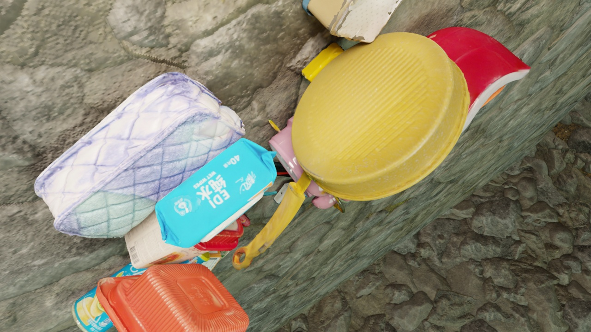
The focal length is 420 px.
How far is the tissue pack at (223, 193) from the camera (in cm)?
45.5
